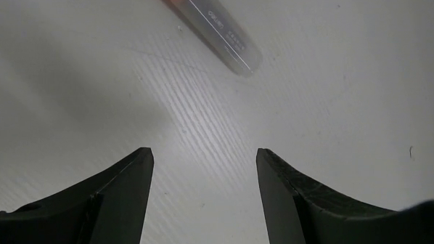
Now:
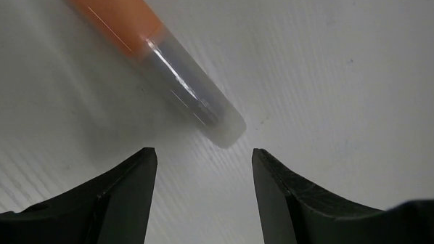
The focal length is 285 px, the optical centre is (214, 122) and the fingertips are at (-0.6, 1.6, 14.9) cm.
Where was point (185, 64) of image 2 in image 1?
[212, 3]
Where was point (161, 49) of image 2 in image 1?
out of view
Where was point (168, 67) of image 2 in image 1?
[200, 7]
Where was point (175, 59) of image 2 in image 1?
[205, 0]
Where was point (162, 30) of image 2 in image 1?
out of view
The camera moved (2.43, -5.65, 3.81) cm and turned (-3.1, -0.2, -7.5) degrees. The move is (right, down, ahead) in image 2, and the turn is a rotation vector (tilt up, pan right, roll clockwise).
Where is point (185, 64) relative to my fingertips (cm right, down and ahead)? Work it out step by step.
In image 1: (212, 3)
Lens distortion: small
Corrected for the turn = (212, 3) rotated by (3.1, 0.2, 7.5) degrees = (230, -15)
Parallax in y = -15 − 64 = -79 px
Pixels from centre = -15 − 122 = -137 px
Depth = (focal length × move down − pixels from centre × move ahead) ÷ parallax = (285 × (-5.65) − (-137) × 3.81) ÷ (-79) = (-1610.25 − (-521.97)) ÷ (-79) = -1088.28 ÷ (-79) = 13.8 cm
Right of the camera = (x − centre x) × depth ÷ focal length = (185 − 214) × 13.8 ÷ 285 = -1.4 cm
Down from the camera = (y − centre y) × depth ÷ focal length = (64 − 122) × 13.8 ÷ 285 = -2.8 cm
Offset = (right, down, depth) − fingertips = (-1.4, -2.8, 13.8) − (-0.6, 1.6, 14.9) = (-0.8, -4.4, -1.1) cm
Would closing now pinch that exact spot? no
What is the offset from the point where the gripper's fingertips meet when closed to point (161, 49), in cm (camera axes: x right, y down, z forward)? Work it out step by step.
In image 1: out of view, so can't triangulate
Depth by eye ≈ 13.1 cm
Right of the camera = (x − centre x) × depth ÷ focal length = (161 − 214) × 13.1 ÷ 285 = -2.4 cm
Down from the camera = (y − centre y) × depth ÷ focal length = (49 − 122) × 13.1 ÷ 285 = -3.4 cm
Offset = (right, down, depth) − fingertips = (-2.4, -3.4, 13.1) − (-0.6, 1.6, 14.9) = (-1.8, -5.0, -1.8) cm
Would closing now pinch that exact spot? no
